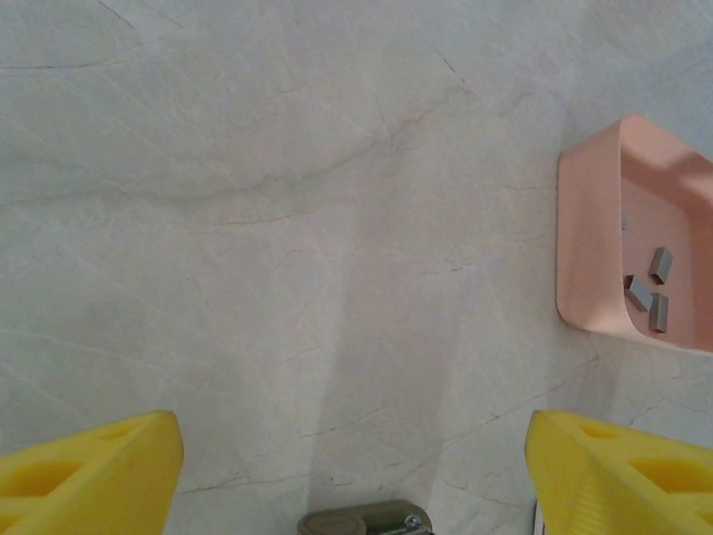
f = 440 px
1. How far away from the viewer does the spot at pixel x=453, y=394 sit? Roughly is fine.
0.22 m
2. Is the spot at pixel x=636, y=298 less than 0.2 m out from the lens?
no
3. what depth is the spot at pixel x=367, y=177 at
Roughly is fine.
0.21 m
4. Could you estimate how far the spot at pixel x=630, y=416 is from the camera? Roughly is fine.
0.29 m
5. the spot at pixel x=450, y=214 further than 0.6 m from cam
no
